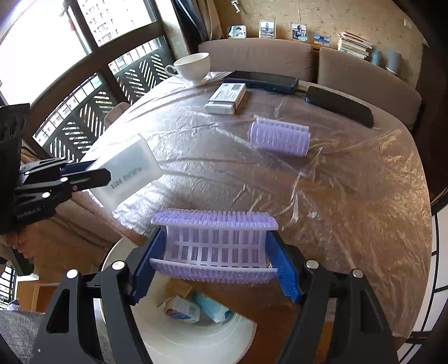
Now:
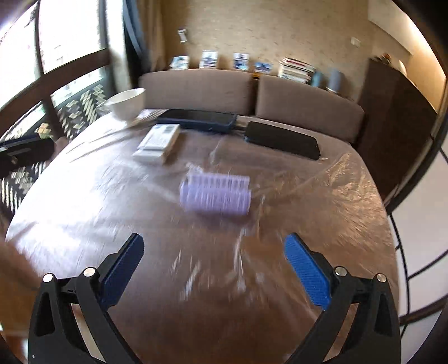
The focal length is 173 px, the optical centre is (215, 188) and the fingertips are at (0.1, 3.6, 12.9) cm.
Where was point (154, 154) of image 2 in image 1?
[225, 106]
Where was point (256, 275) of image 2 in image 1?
[308, 211]
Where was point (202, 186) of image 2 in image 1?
[269, 128]
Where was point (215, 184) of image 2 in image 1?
[277, 128]
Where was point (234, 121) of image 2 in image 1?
[296, 84]
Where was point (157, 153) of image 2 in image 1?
[227, 105]
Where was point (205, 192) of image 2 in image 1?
[272, 131]
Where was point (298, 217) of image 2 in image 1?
[349, 173]
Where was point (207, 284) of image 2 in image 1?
[266, 210]
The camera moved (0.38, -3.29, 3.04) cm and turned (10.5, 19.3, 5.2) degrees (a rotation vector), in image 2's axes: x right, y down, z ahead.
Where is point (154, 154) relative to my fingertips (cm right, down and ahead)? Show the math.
Same point in image 1: (225, 106)
Lens distortion: too large to triangulate
Depth ≈ 24.3 cm
Right of the camera ≈ -9.0 cm
Down from the camera ≈ -5.0 cm
Offset = (right, down, depth) - fingertips = (-9.0, -5.0, 24.3) - (0.1, 3.6, 12.9) = (-9.1, -8.6, 11.4) cm
Between the fingers? no
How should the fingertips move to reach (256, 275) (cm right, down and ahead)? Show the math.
Same point in image 1: (308, 211)
Lens distortion: too large to triangulate
Depth ≈ 14.7 cm
Right of the camera ≈ 3.9 cm
Down from the camera ≈ 8.3 cm
Offset = (right, down, depth) - fingertips = (3.9, 8.3, 14.7) - (0.1, 3.6, 12.9) = (3.8, 4.7, 1.8) cm
Between the fingers? no
